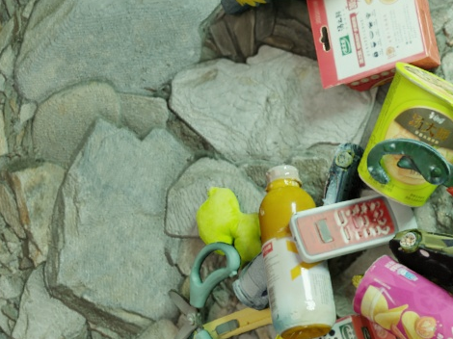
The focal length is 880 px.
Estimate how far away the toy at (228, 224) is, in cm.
104.9
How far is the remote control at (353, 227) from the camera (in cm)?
93.3
